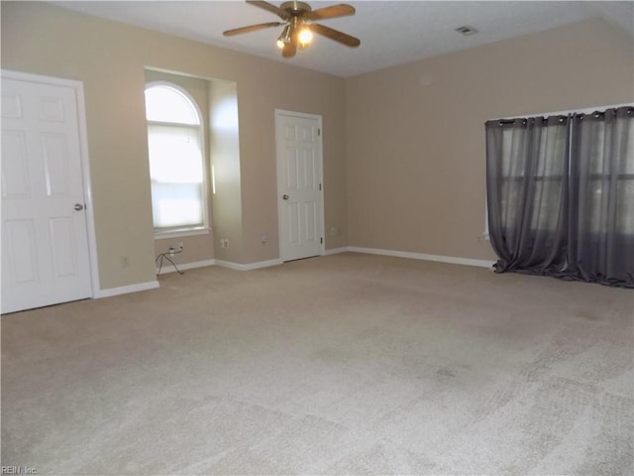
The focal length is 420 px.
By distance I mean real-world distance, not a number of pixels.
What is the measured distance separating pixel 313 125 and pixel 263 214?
67.0 inches

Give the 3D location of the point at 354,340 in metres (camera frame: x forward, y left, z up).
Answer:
(3.05, -0.27, -0.74)

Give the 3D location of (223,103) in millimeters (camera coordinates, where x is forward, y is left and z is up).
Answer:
(5684, 1254, 1798)

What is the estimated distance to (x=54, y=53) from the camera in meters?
4.02

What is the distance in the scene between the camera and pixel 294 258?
6398 mm

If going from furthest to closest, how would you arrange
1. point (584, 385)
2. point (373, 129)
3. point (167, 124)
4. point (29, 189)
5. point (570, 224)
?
point (373, 129) > point (167, 124) > point (570, 224) > point (29, 189) > point (584, 385)

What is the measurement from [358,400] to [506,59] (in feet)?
15.5

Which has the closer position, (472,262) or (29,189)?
(29,189)

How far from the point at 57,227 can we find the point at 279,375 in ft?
9.73

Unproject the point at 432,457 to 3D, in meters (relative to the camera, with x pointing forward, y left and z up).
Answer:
(1.74, -0.47, -0.90)

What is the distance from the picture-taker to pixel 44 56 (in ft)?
13.0

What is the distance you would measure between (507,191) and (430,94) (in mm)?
1779

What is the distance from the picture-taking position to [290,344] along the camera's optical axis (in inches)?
118

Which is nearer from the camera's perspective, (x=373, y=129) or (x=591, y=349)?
(x=591, y=349)

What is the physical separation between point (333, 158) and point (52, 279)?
430 centimetres

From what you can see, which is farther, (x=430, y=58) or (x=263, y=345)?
(x=430, y=58)

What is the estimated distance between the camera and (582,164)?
177 inches

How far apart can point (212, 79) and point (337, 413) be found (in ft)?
14.8

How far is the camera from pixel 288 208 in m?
6.26

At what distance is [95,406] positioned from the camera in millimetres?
2199

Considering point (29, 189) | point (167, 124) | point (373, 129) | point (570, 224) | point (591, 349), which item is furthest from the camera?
point (373, 129)

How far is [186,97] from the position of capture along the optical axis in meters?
5.72

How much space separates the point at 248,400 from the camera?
2236mm
